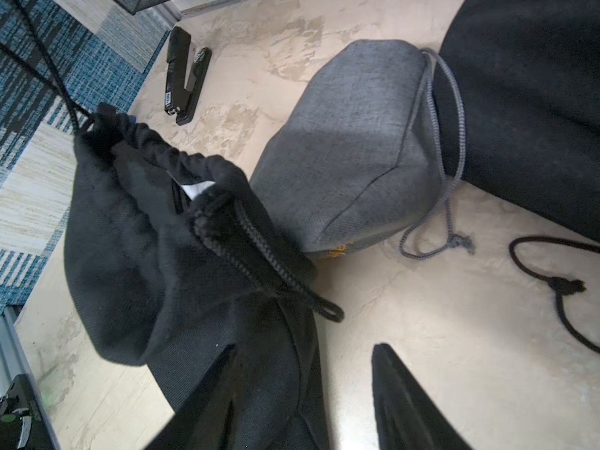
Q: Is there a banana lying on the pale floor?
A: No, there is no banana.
Q: What's the straight distance from the filled grey pouch near <354, 139> over to the black stapler near <181, 77>? I need it in millimetres. No need to be exact. Write numbers in words.
A: three hundred eighty-eight millimetres
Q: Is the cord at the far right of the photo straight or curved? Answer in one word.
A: Curved
Q: Which is at less depth: the black stapler near <181, 77> or the filled grey pouch near <354, 139>?
A: the filled grey pouch
Q: What size is the black stapler near <181, 77> along its longest edge? I need it in millimetres. No need to be exact. Write numbers in words.
A: one hundred fifty-six millimetres
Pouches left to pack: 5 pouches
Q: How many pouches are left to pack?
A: There are 5 pouches left to pack.
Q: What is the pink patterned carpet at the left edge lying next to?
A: The carpet is blue and white, not pink.
